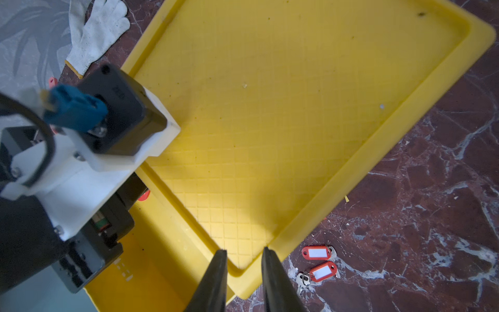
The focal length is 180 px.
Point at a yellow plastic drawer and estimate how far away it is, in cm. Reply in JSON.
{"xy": [293, 87], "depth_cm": 11.5}
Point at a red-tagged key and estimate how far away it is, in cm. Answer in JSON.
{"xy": [326, 270], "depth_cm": 31.0}
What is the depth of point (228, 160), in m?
0.125
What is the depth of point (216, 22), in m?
0.128
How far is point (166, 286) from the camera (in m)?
0.219
